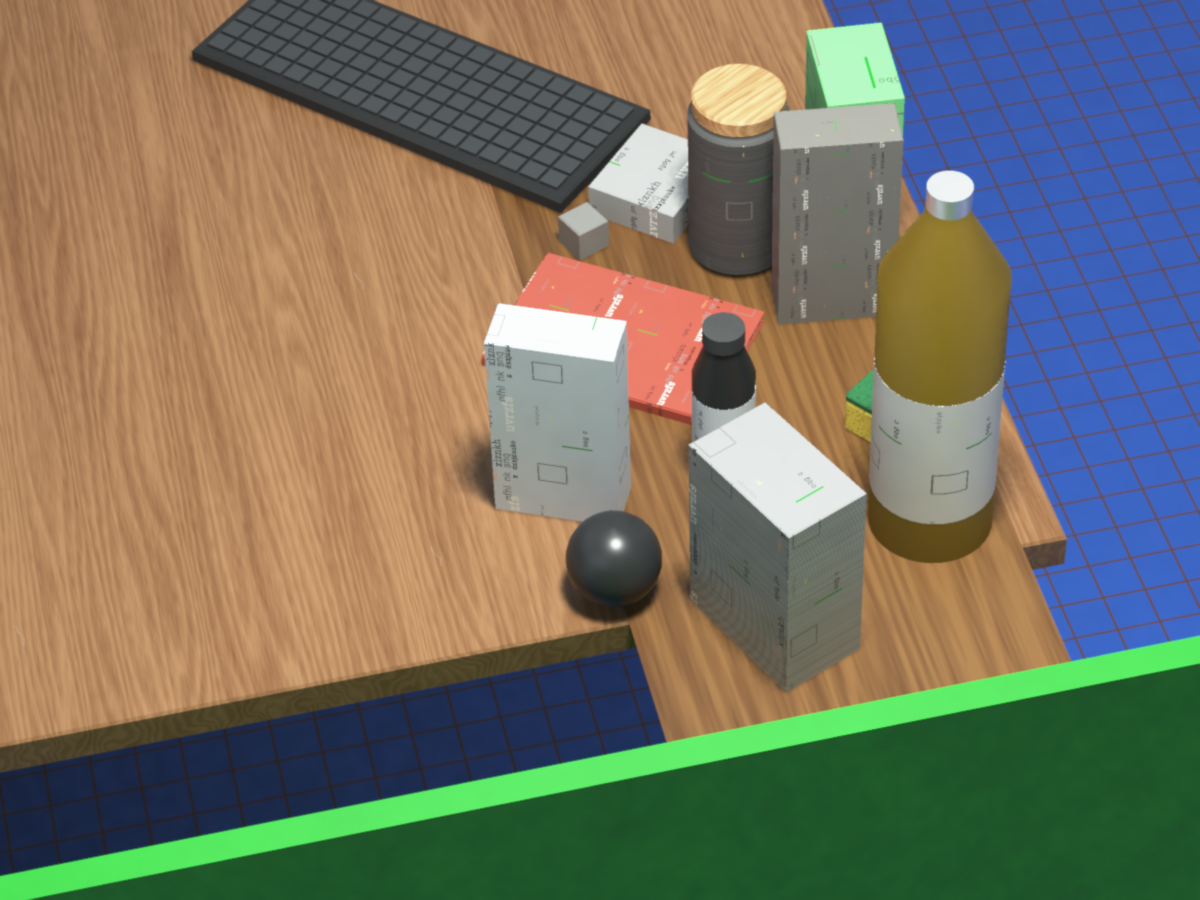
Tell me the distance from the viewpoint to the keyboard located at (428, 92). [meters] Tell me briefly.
2.79 m, roughly.
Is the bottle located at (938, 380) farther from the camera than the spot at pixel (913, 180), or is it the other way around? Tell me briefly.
It's the spot at pixel (913, 180).
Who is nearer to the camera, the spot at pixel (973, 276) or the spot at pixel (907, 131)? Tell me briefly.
The spot at pixel (973, 276) is in front.
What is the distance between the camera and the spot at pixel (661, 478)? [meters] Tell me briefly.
Looks like 2.51 m.
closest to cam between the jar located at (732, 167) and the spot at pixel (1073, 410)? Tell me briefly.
The jar located at (732, 167) is closer.
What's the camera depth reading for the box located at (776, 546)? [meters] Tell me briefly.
Its depth is about 2.27 m.
